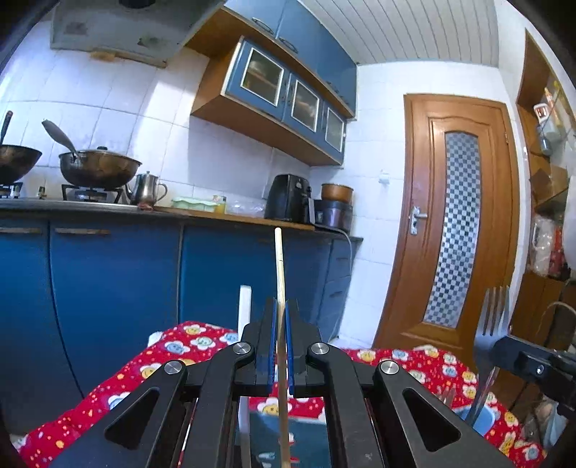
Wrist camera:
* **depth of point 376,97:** 137.1 centimetres
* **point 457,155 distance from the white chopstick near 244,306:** 160.3 centimetres
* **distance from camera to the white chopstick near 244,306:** 12.5 centimetres
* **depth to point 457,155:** 103.0 centimetres
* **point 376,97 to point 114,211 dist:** 186.1 centimetres
